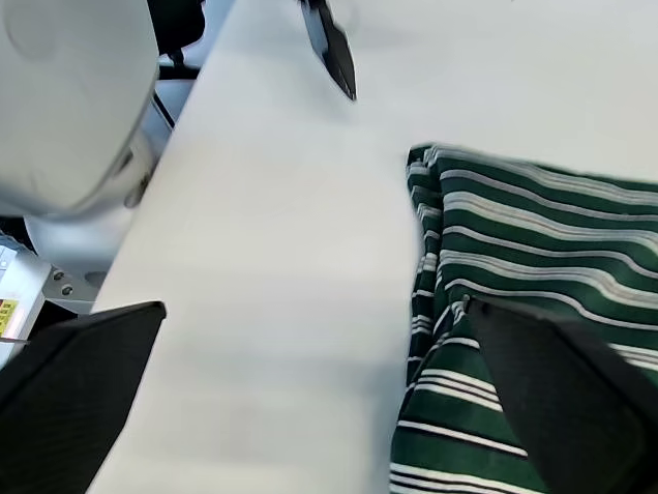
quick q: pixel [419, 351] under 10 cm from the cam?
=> No
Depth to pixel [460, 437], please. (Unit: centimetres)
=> Close to 14.2 cm.
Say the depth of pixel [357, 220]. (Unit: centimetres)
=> Depth: 22.1 cm.
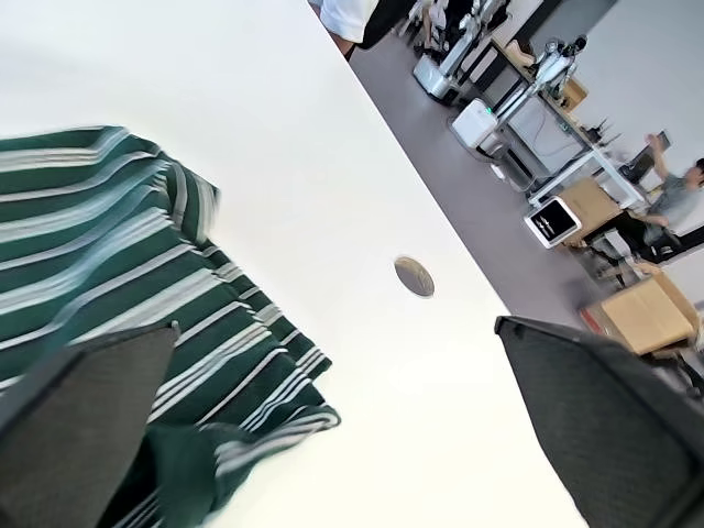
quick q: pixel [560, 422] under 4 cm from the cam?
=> No
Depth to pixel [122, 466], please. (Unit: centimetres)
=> Close to 7.2 cm.
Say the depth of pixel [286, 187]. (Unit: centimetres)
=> Depth: 30.2 cm.
